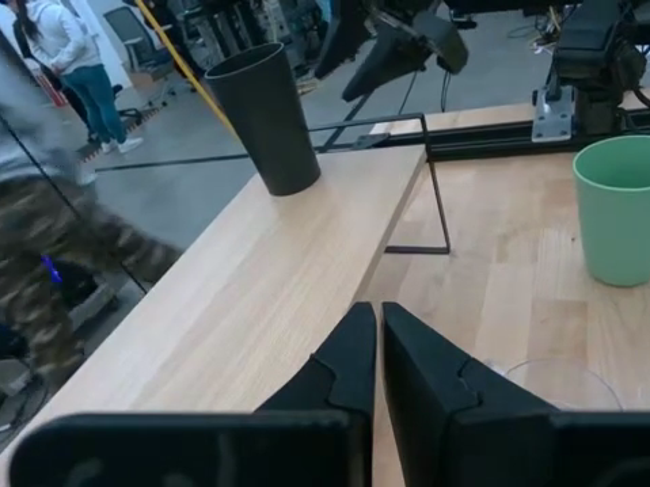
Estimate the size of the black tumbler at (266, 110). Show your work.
Actual size ≈ 14.1 cm
Edge pixels: (240, 52), (302, 188)
Size in the image = √((302 − 240)² + (188 − 52)²) = 149 px
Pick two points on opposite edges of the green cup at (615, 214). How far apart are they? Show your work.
Actual size ≈ 13.4 cm
Edge pixels: (593, 275), (645, 135)
Size in the image = √((645 − 593)² + (275 − 135)²) = 149 px
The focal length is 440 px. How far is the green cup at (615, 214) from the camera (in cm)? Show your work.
Distance = focal length × actual size / size in the image = 440 × 13.4 / 149 = 39.6 cm
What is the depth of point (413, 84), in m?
3.255
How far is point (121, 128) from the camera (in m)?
4.215
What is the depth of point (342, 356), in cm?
7.5
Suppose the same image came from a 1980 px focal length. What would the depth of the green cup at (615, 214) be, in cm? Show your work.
Distance = focal length × actual size / size in the image = 1980 × 13.4 / 149 = 178.1 cm
